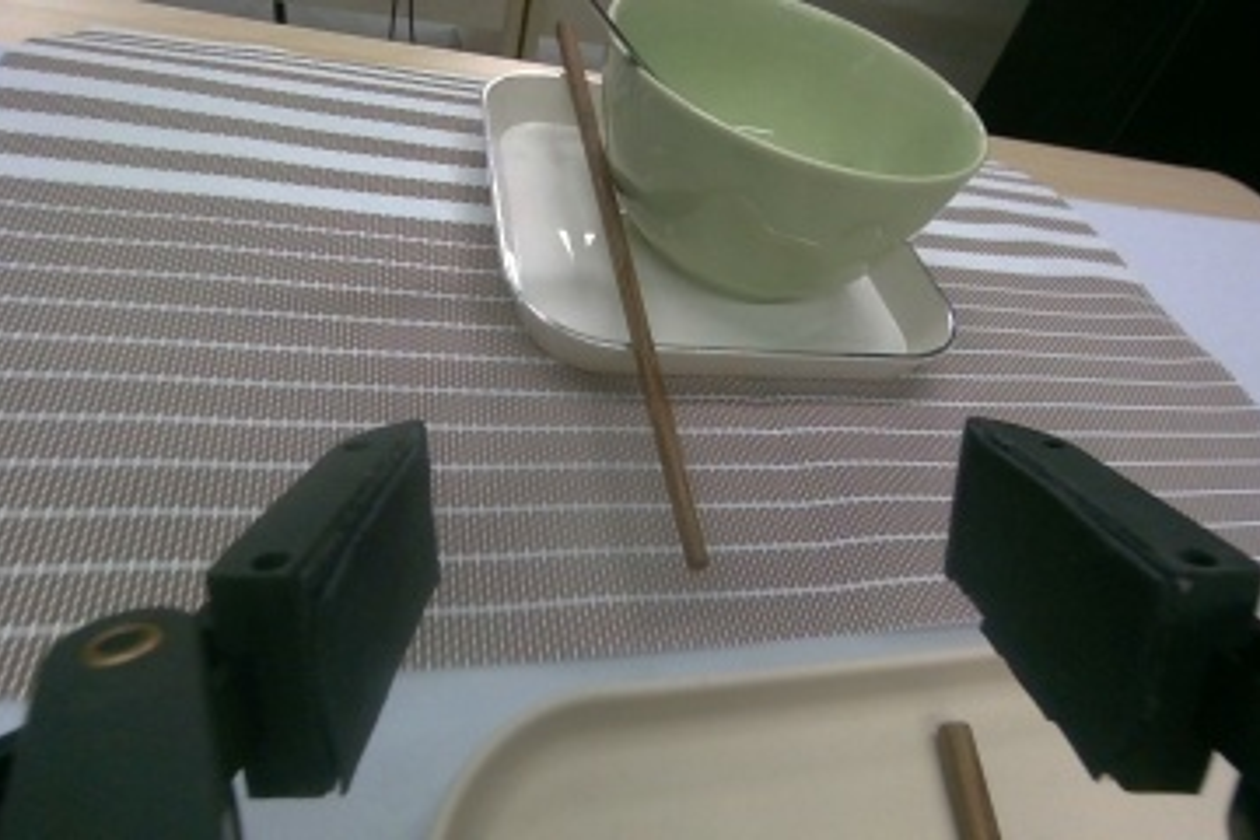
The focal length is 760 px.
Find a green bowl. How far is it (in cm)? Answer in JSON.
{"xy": [771, 110], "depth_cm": 28.2}
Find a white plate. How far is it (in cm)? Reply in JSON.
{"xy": [859, 334], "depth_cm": 25.7}
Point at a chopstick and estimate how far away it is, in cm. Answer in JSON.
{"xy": [659, 404], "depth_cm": 19.1}
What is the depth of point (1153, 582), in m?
0.064
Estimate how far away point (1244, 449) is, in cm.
27.8
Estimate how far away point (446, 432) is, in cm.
19.2
